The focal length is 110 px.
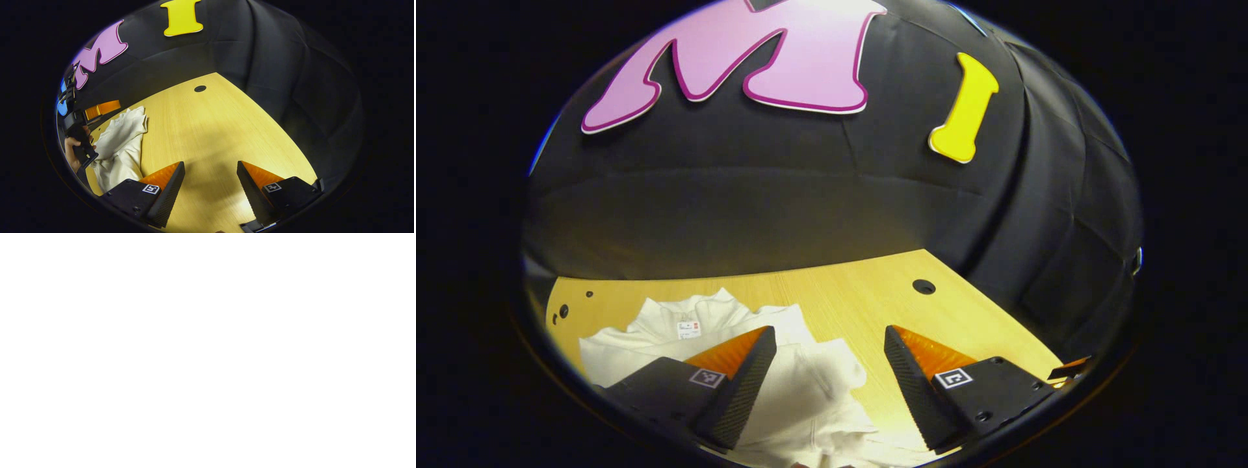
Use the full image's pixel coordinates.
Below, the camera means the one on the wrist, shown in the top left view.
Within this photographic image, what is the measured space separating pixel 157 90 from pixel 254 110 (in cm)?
48.7

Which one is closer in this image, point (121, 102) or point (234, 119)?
point (234, 119)

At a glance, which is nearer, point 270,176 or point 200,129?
point 270,176

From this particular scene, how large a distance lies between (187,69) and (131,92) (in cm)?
32.4

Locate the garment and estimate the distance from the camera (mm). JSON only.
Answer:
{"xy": [121, 145], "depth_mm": 273}

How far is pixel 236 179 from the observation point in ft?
0.573

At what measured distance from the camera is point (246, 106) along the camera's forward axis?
31.3cm

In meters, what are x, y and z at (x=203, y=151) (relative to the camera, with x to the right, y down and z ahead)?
(-0.009, 0.088, 0.240)

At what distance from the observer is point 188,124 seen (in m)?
0.312

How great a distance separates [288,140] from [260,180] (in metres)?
0.192

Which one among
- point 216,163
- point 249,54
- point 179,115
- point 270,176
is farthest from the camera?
point 249,54

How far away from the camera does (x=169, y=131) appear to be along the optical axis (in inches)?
12.10

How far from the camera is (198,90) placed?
437 millimetres

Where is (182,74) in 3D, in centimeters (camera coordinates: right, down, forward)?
(-12.9, -26.2, 48.1)

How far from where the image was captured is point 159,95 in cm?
48.8

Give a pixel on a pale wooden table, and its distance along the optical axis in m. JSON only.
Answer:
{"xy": [210, 129], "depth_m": 0.281}

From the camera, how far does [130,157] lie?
21.7 cm

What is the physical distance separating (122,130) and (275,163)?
548 millimetres

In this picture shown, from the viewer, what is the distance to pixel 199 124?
0.302 meters
